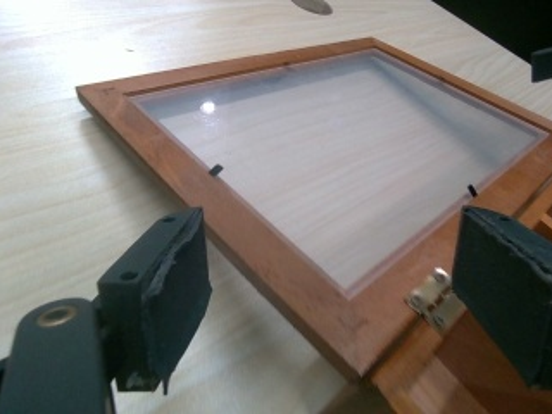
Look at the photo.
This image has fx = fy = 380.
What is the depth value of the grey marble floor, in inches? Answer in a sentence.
I can't tell, because I don't see any grey marble floor.
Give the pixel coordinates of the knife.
The camera can't see the knife from here.
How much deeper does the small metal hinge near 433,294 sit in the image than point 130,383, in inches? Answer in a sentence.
The distance from the camera to the small metal hinge near 433,294 exceeds that to point 130,383 by 1.9 in.
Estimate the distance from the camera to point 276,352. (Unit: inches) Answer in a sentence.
The estimated depth of point 276,352 from the camera is 6.0 in.
